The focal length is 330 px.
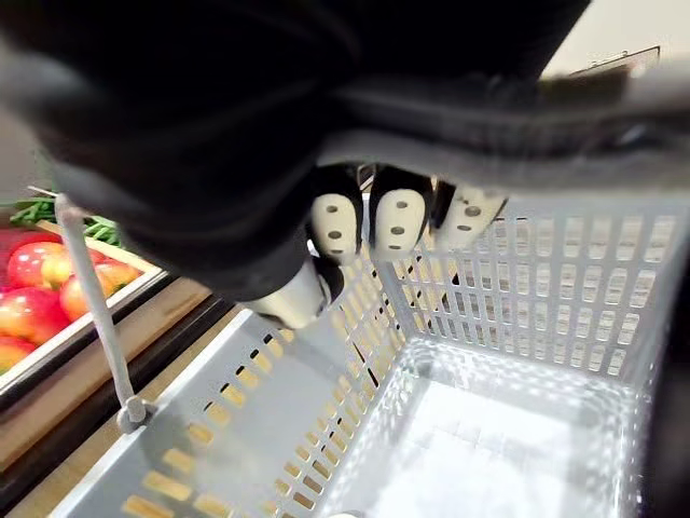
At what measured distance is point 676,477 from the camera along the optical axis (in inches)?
6.33

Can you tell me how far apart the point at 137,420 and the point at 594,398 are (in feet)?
1.081

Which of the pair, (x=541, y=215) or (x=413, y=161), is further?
(x=541, y=215)

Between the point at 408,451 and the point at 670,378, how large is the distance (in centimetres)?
19.8

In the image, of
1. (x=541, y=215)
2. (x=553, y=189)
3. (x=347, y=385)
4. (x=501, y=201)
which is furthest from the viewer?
(x=347, y=385)

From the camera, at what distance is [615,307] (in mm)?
219

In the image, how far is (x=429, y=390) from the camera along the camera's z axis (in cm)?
32.5

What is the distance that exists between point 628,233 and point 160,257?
9.07 inches

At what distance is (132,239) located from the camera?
6.4 cm

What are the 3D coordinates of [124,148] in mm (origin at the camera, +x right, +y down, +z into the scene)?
(-30, -17, 46)

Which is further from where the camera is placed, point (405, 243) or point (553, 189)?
point (405, 243)

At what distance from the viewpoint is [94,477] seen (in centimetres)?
13.7

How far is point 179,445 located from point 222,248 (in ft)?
0.486

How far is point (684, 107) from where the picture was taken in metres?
0.048

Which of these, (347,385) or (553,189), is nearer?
(553,189)

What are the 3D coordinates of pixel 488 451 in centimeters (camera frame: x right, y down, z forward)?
(13.0, 15.3, 27.6)

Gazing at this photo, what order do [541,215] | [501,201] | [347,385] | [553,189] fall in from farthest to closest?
[347,385], [541,215], [501,201], [553,189]

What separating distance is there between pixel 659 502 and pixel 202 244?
0.261 m

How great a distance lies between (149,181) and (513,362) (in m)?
0.347

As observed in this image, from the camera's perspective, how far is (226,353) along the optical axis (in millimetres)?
188

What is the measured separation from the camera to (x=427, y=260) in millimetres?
299

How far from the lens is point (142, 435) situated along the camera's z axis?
0.493 feet

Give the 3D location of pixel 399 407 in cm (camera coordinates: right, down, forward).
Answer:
(6.3, 13.4, 32.3)
